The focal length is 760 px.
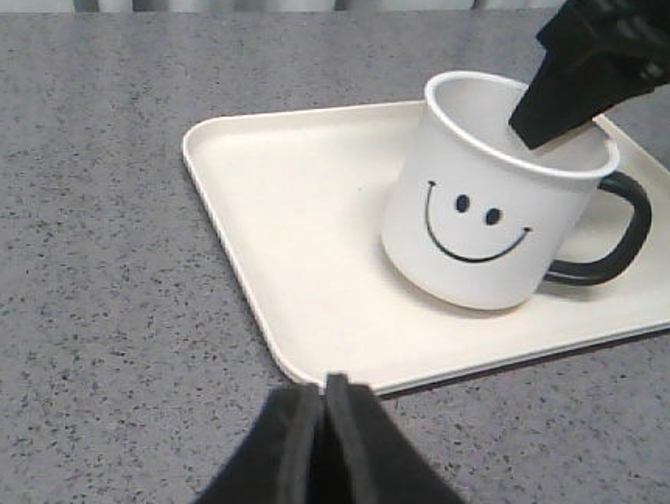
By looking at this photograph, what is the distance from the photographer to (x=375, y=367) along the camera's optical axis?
1.118 feet

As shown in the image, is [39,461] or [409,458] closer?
[409,458]

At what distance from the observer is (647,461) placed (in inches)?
13.01

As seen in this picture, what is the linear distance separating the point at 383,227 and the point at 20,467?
0.204 metres

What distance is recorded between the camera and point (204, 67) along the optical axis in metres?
0.533

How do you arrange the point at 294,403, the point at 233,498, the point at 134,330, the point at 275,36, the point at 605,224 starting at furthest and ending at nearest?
the point at 275,36, the point at 605,224, the point at 134,330, the point at 294,403, the point at 233,498

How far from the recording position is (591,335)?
366 millimetres

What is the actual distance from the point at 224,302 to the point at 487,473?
141 millimetres

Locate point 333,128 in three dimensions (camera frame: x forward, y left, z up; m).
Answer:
(0.493, 0.001, 0.080)

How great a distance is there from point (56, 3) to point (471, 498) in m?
0.458

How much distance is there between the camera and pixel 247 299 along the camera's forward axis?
0.364 meters

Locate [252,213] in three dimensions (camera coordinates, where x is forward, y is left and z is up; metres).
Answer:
(0.413, 0.045, 0.021)

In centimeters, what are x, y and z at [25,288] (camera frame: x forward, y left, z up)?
(34.6, 14.1, -1.7)

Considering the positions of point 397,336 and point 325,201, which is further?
point 325,201

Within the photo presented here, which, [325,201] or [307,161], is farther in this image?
[307,161]

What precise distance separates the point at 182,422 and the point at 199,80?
28.4cm

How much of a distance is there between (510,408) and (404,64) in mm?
329

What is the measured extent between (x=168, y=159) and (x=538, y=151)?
0.677ft

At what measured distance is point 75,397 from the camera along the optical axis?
0.306 m

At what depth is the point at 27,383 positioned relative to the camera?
1.008 ft

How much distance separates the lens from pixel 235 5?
64.8cm

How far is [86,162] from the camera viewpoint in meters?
0.426

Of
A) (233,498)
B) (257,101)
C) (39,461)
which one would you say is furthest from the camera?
(257,101)
